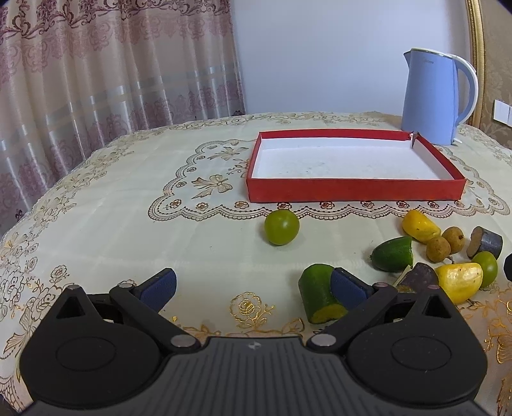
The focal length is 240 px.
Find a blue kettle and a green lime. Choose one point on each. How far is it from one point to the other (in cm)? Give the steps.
Blue kettle: pixel (431, 104), depth ≈ 39.6 cm
Green lime: pixel (281, 223), depth ≈ 22.5 cm
Gap across the image ≈ 46.0 cm
Depth gap = 39.6 − 22.5 = 17.1 cm
Distance = √(gap across the image² + depth gap²) = √(46.0² + 17.1²) = 49.1 cm
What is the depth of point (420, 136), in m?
0.363
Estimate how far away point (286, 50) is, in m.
1.067
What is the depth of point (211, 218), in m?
0.283
